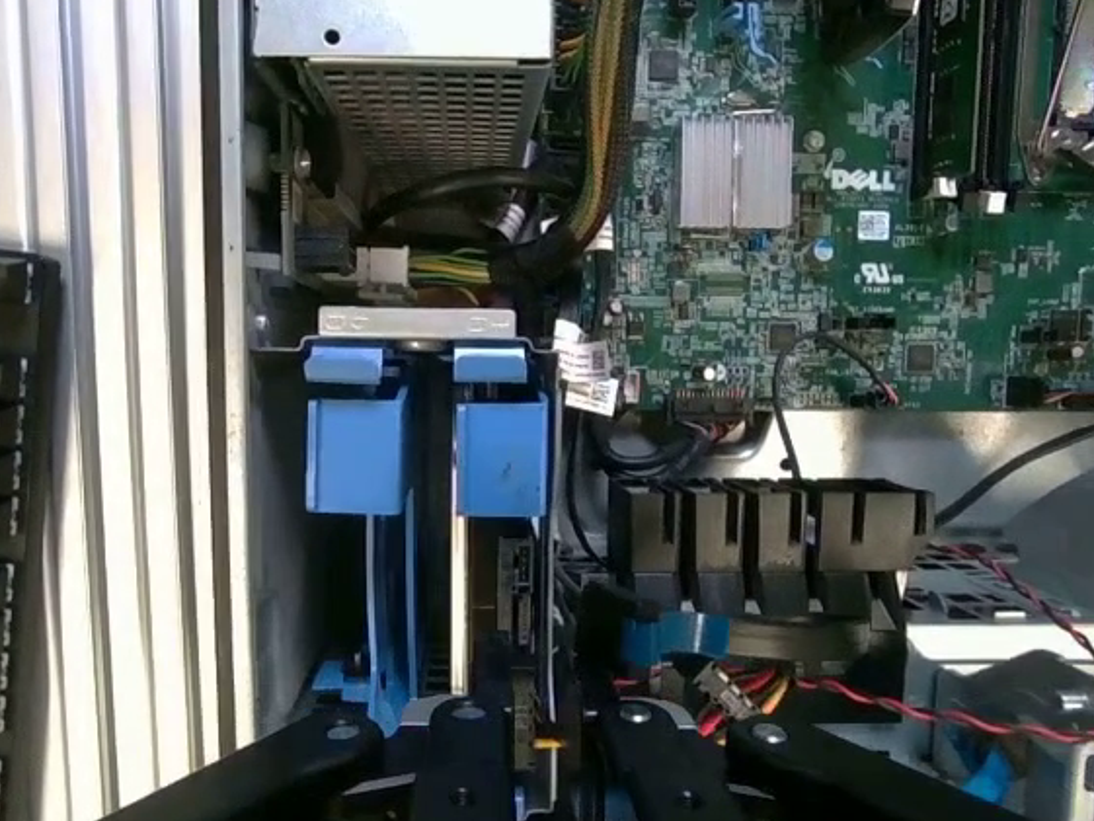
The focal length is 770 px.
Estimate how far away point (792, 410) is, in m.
0.319
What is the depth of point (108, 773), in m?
0.354
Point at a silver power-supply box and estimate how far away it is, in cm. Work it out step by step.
Pixel: (422, 39)
Opposite edges: (307, 66), (550, 66)
Span in the image = 550 - 307 = 243 px
Physical span ≈ 5.2 cm
Distance = focal length × physical span / span in the image = 770 × 5.2 / 243 = 16.5 cm
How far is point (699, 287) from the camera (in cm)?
31.1
